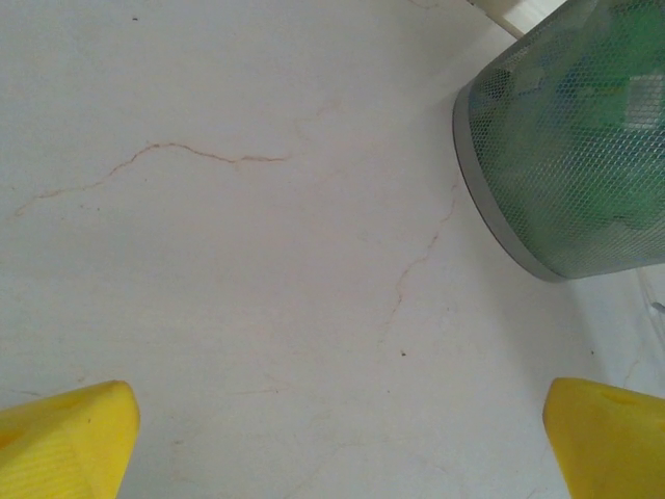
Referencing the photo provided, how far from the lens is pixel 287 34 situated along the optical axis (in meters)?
0.265

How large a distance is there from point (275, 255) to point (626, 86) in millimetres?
228

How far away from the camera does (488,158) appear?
312 millimetres

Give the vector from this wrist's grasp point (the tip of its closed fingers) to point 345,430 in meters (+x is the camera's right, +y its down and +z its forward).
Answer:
(0.004, 0.054, 0.106)

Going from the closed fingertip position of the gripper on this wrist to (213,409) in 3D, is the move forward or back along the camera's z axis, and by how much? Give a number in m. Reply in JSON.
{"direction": "forward", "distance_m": 0.074}

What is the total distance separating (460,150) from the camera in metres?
0.335

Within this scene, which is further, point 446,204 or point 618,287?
point 618,287

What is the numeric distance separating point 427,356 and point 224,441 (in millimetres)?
130

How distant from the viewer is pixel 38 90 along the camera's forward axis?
167mm

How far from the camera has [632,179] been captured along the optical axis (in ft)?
0.820

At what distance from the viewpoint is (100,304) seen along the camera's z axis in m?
0.156

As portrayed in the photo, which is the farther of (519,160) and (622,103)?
(519,160)

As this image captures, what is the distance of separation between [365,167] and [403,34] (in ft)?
0.528

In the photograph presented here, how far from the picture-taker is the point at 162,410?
157mm

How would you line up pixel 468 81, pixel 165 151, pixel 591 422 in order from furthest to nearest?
pixel 468 81
pixel 165 151
pixel 591 422

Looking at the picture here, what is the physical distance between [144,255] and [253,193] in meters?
0.063

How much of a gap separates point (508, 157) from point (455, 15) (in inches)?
8.55

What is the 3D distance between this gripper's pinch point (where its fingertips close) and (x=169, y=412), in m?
0.096

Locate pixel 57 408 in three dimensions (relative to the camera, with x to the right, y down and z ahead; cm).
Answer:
(-5.3, 3.1, 7.8)

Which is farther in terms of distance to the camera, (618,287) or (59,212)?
(618,287)

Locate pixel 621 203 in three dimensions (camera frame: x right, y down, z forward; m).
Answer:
(0.187, -0.030, 0.262)

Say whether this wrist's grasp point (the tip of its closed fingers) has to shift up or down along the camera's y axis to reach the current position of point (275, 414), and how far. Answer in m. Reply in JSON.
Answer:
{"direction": "down", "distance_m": 0.039}

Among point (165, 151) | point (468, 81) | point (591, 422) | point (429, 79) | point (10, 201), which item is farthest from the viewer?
point (468, 81)

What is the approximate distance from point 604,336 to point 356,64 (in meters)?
0.343

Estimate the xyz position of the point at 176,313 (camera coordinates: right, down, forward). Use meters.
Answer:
(-0.066, 0.027, 0.171)

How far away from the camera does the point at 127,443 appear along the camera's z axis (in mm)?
91

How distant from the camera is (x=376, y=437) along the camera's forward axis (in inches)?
8.22
